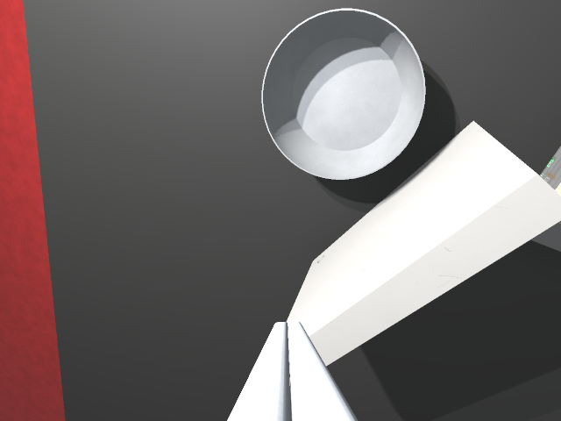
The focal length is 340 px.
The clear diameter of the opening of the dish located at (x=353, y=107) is 12.2 centimeters.
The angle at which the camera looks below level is 61 deg.
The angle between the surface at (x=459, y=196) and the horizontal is 90 deg.
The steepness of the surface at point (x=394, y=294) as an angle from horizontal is 0 deg.
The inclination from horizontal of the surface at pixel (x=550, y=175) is 90 deg.
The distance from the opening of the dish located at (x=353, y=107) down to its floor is 3.5 centimeters.
